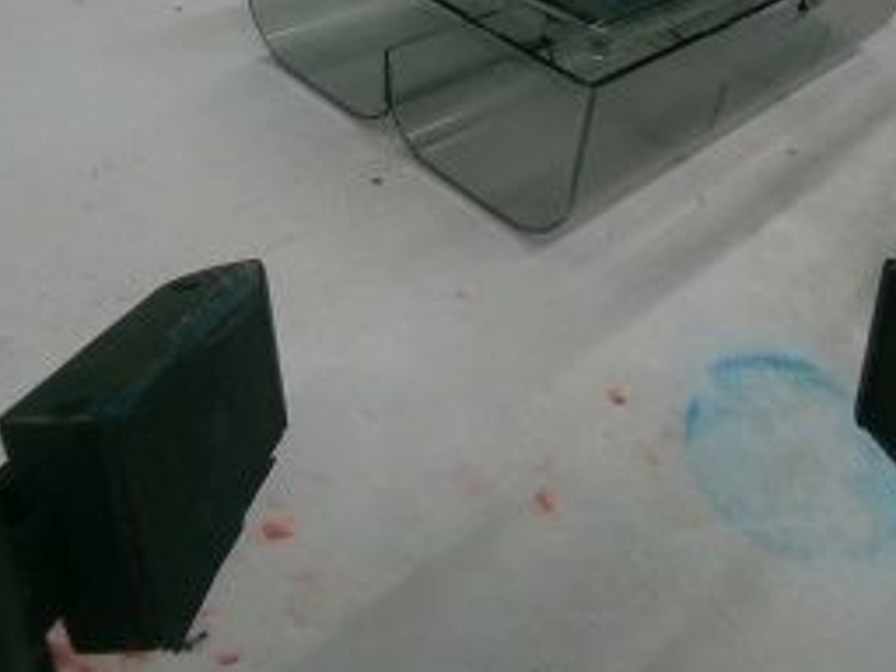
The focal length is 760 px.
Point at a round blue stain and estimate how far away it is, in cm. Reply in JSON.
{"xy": [796, 481], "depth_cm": 14.8}
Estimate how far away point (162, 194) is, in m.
0.177
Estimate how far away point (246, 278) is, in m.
0.096
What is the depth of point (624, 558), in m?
0.132
